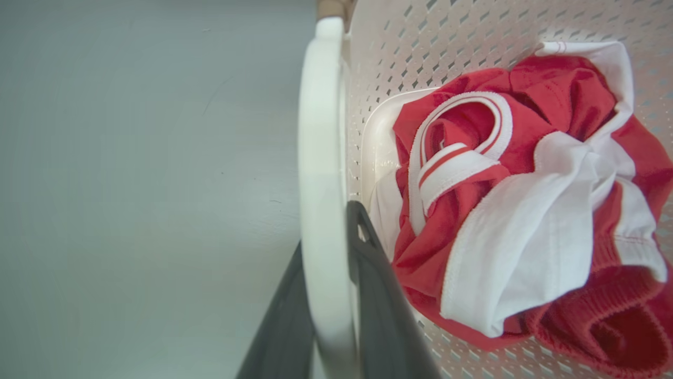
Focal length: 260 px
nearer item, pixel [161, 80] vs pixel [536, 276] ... pixel [536, 276]
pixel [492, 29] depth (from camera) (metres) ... 0.157
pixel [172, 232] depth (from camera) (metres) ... 0.228
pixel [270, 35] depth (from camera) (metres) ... 0.225
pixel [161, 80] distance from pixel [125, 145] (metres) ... 0.068
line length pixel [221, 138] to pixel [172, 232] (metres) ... 0.097
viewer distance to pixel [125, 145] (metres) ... 0.224
